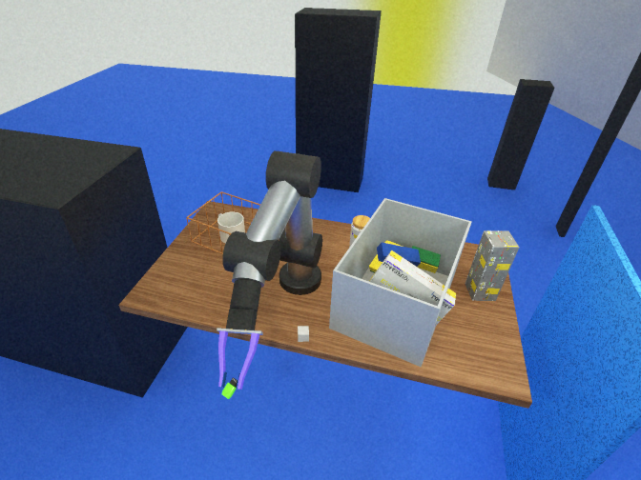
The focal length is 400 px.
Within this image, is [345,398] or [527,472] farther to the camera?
[345,398]

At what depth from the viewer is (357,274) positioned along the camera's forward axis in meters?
1.22

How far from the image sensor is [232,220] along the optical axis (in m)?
1.45

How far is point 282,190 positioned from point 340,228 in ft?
1.94

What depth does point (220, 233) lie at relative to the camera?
1.40 meters

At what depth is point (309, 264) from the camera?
1155 mm

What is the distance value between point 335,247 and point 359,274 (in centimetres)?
20.6

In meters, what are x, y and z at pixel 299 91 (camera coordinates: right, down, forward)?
(-0.152, -1.033, 2.794)

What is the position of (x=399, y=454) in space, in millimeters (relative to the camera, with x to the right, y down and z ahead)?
(311, 857, 1621)

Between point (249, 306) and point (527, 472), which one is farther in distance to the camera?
point (527, 472)

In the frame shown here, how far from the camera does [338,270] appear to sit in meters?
1.01

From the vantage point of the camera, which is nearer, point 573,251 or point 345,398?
point 573,251

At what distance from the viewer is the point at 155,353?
1787 millimetres

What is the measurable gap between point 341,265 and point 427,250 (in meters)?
0.35

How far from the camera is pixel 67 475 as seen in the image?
4.878ft

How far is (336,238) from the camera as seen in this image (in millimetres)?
1455

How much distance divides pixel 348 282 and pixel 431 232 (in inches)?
15.58
